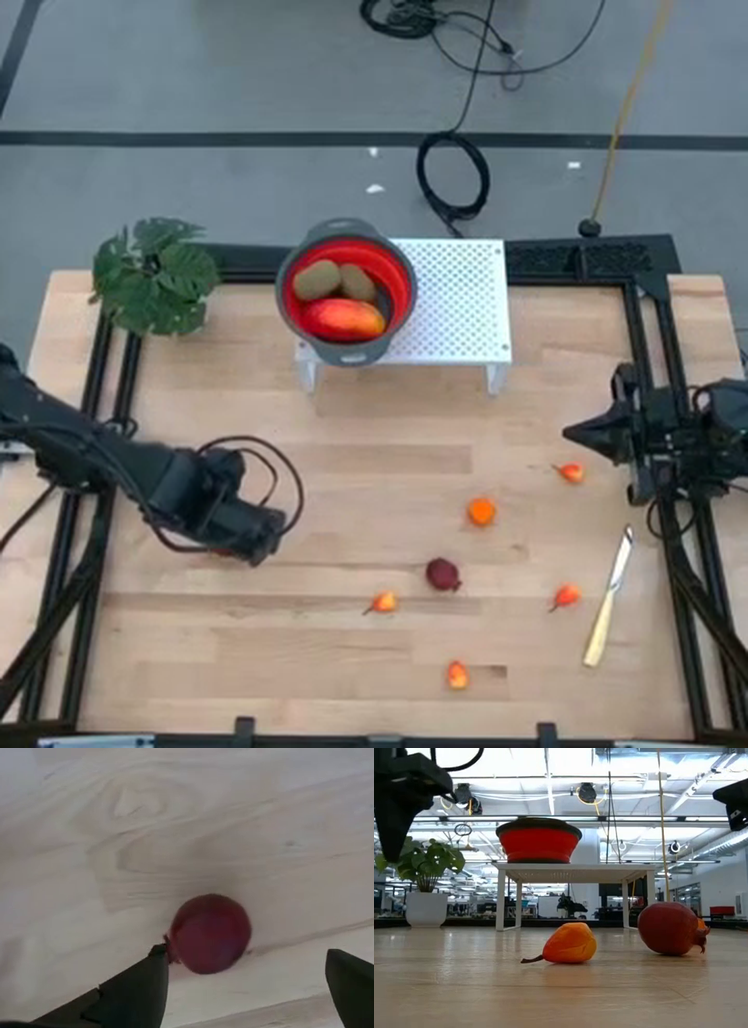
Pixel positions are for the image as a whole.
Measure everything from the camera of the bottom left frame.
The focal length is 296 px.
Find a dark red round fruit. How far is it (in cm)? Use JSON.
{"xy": [209, 932], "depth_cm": 15.4}
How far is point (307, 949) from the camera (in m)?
0.198
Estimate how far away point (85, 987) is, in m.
0.199
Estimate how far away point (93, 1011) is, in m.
0.063
